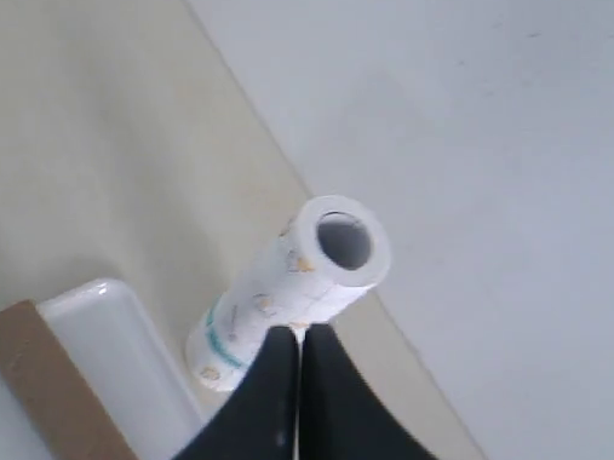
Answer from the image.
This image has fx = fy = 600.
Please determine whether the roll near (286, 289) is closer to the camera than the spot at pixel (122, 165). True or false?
True
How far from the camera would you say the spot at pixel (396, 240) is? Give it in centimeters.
About 70.3 centimeters
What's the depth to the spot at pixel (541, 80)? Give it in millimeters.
About 514 millimeters
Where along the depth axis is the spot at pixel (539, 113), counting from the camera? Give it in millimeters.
About 527 millimeters
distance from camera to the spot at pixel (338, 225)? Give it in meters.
About 0.465 meters
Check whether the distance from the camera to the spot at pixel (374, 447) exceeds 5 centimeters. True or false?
True
